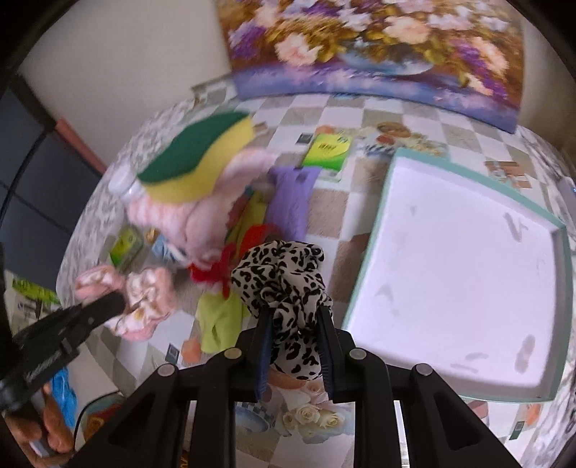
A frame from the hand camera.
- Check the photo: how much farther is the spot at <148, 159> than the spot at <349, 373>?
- Around 34.5 cm
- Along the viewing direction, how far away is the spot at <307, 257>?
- Around 12.7 cm
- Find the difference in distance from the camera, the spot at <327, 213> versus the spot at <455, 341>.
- Around 8.5 cm
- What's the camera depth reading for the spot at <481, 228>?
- Around 18.2 cm
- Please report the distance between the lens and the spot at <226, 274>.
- Around 19.3 cm
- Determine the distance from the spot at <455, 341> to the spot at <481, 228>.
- Around 13.1 cm
